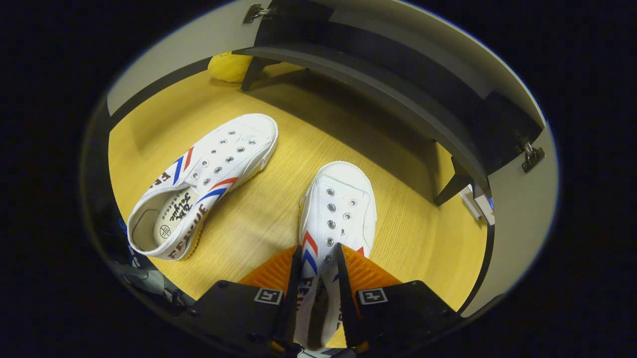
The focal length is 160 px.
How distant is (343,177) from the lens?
0.164 m

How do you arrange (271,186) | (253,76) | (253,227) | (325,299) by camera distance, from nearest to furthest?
(325,299) < (253,227) < (271,186) < (253,76)

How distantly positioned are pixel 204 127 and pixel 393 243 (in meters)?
0.324

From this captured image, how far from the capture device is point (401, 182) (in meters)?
0.240

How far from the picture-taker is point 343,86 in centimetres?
36.3

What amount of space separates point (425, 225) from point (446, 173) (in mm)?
235

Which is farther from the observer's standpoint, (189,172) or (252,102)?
(252,102)

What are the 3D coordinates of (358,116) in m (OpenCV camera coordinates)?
(0.082, -0.157, 0.295)

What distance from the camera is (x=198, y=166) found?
0.116m

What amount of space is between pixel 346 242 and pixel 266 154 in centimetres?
12.7

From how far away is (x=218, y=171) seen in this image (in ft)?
0.386

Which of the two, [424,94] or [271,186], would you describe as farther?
[424,94]

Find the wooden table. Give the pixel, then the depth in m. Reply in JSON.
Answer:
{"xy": [259, 219], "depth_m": 0.143}

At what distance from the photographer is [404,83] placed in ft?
0.721

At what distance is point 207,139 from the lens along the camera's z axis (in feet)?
0.429

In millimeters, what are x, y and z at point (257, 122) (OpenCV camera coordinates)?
(-74, -82, 165)

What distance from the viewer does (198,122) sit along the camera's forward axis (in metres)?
0.174

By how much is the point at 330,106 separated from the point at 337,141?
0.114 metres
